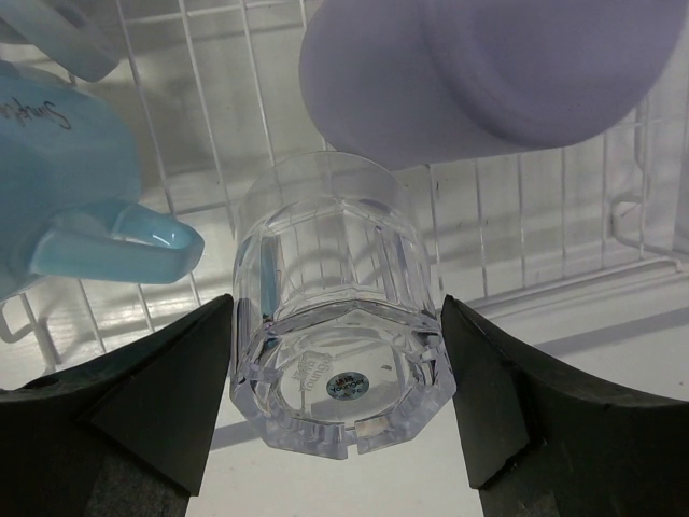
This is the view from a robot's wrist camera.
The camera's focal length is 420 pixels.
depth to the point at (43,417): 0.06 metres
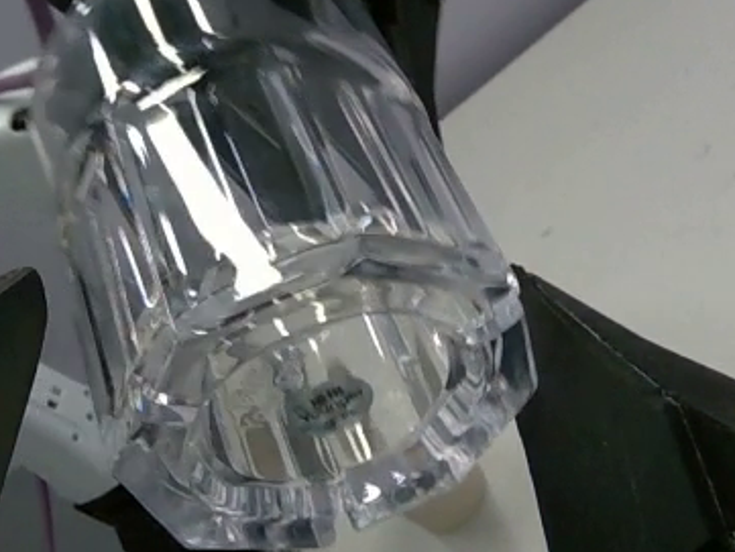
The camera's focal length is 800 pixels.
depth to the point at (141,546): 0.58 metres
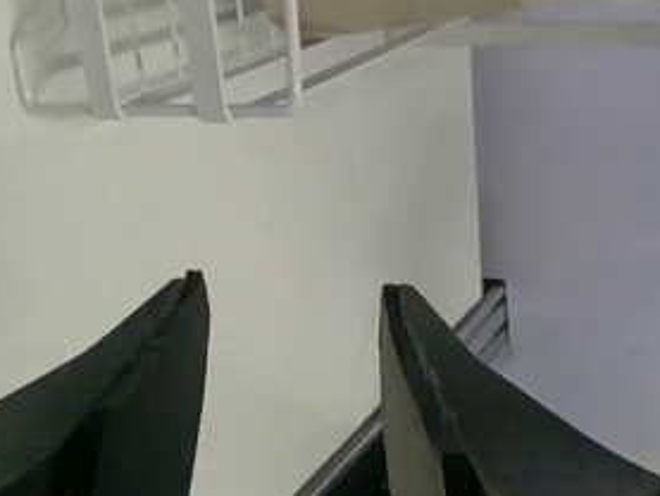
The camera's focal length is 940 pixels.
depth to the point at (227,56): 0.52 metres
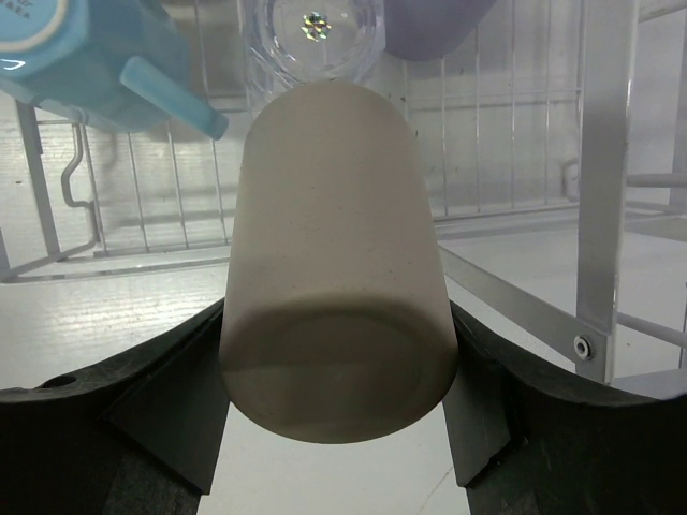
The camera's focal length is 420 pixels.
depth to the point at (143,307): 0.33 metres
